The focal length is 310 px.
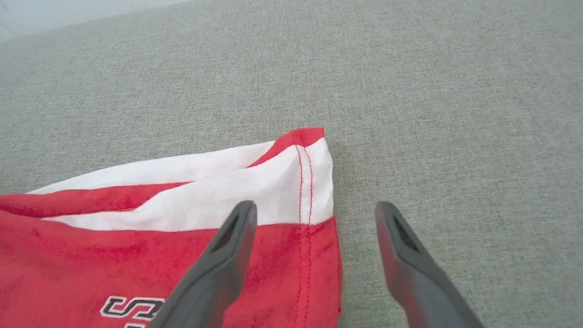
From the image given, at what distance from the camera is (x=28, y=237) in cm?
16.7

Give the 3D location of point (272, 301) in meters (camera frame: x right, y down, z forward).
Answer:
(-0.008, 0.057, 0.129)

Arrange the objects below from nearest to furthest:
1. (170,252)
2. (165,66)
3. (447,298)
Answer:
(447,298), (170,252), (165,66)

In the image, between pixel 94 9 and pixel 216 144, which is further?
pixel 94 9

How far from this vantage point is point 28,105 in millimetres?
262

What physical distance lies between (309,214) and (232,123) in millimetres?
93

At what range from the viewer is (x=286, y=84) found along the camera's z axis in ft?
0.730

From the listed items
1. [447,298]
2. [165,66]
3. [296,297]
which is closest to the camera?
[447,298]

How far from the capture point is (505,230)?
14.3 cm

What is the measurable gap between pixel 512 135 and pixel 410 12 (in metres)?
0.144

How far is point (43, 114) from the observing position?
0.821 ft

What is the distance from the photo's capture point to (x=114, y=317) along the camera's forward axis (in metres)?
0.136

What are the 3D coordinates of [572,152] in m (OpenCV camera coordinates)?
(0.158, -0.007, 0.159)

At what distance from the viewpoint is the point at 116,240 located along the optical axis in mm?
160

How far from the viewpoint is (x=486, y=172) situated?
0.525 feet

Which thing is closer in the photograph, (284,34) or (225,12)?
(284,34)

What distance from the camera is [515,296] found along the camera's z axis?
128mm

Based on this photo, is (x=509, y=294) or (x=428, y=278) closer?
(x=428, y=278)

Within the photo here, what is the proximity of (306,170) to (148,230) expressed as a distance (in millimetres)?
85

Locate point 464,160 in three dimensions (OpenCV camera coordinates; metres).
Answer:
(0.096, -0.002, 0.166)

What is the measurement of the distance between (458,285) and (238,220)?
0.349 feet

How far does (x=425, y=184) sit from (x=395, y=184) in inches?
0.62
